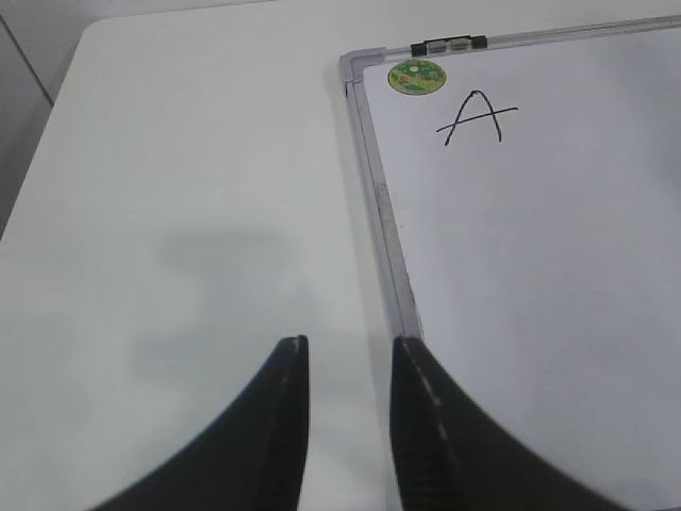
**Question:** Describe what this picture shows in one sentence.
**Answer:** A whiteboard with a grey frame, a green oval sticker and a handwritten letter A lies on a white table, with two dark gripper fingers reaching in from the bottom edge.

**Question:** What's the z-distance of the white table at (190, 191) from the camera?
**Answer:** 43.0cm

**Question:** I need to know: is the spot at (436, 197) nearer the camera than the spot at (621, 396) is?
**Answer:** no

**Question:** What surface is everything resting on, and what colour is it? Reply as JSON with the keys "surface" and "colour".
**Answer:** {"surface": "table", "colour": "white"}

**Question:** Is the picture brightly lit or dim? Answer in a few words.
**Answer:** Brightly lit, with soft shadows

